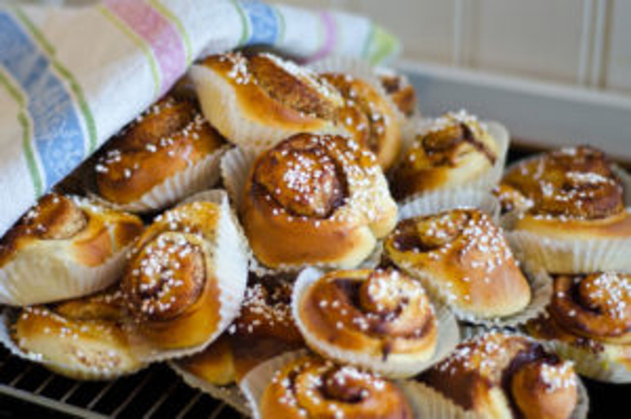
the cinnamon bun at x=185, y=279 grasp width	80 mm
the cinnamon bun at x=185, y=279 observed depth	558 mm
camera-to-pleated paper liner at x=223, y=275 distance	568 mm
